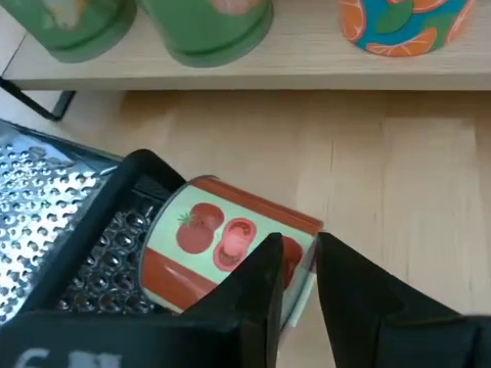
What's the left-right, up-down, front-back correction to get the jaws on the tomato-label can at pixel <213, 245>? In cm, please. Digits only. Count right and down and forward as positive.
[-2.9, 0.4, 0.6]

